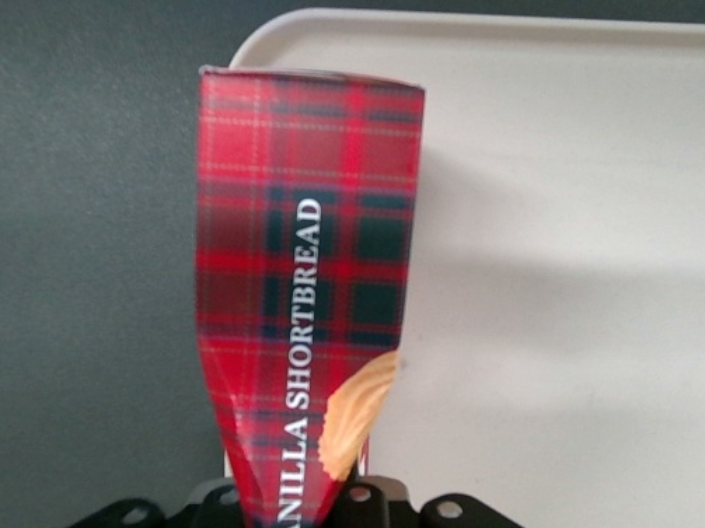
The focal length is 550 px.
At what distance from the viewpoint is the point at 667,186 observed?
0.706ft

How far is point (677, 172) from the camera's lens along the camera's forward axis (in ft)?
0.70

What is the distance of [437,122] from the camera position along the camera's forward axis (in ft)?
0.67

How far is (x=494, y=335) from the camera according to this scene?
0.711ft

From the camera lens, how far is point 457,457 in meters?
0.22

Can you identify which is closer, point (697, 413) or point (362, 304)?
point (362, 304)

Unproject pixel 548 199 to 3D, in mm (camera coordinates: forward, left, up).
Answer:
(212, -76, 25)

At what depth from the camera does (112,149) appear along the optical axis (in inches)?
7.80

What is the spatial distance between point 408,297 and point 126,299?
108 millimetres

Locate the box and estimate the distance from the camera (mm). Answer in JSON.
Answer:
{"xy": [311, 294], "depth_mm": 102}

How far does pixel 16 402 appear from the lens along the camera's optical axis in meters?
0.21

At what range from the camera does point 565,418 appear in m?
0.22

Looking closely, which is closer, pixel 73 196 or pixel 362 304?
pixel 362 304

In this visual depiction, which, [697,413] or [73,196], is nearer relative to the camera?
[73,196]

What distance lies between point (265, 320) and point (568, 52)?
0.554 ft

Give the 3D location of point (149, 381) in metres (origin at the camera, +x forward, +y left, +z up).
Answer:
(0.209, 0.079, -0.046)

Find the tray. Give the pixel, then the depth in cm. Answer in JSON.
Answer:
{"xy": [564, 140], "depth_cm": 21.0}

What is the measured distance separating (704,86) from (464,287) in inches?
4.74
